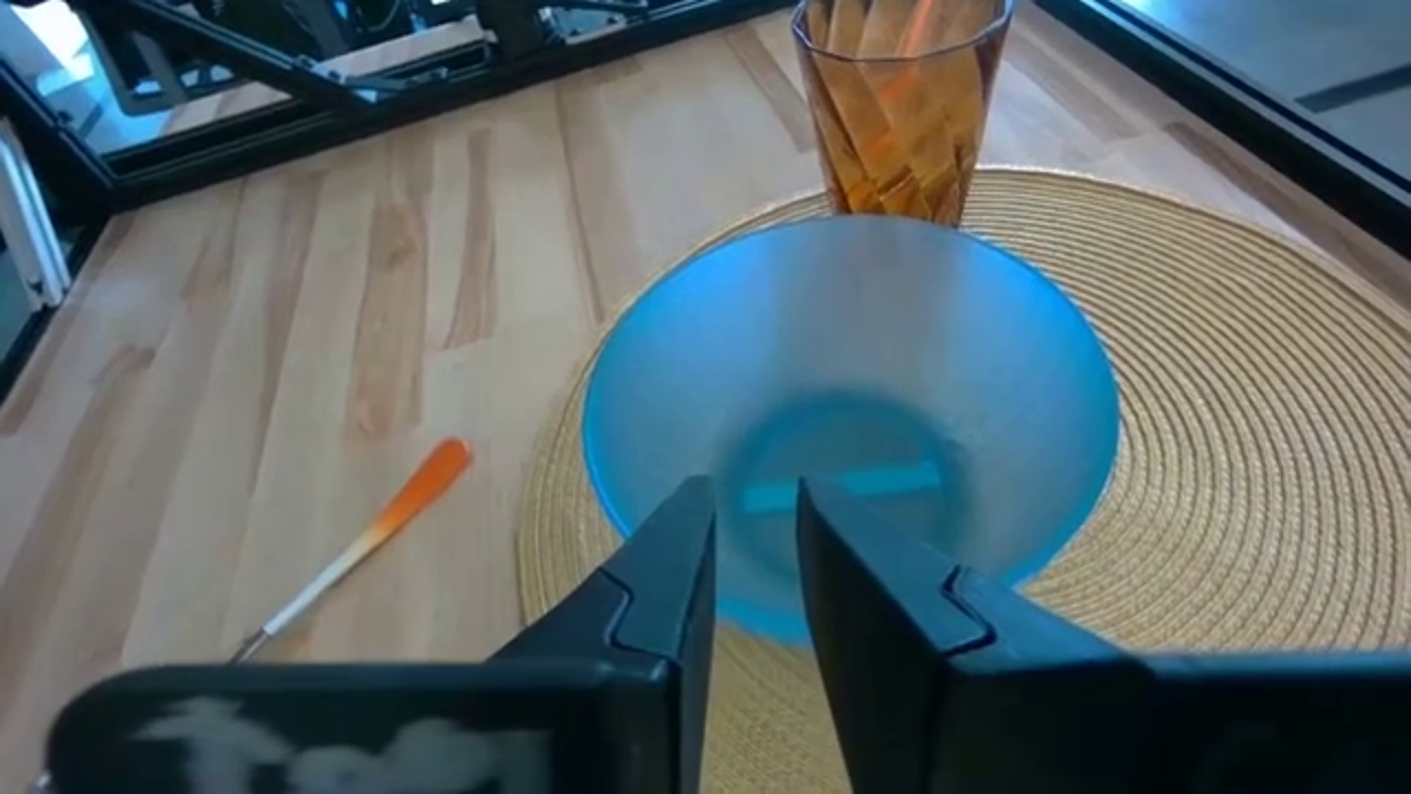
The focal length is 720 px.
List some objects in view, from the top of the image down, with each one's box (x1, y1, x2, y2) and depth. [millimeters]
amber glass cup: [794, 0, 1012, 225], 285 mm
round woven placemat: [518, 170, 1411, 792], 255 mm
blue translucent bowl: [582, 216, 1118, 644], 301 mm
orange handled utensil: [229, 439, 474, 664], 340 mm

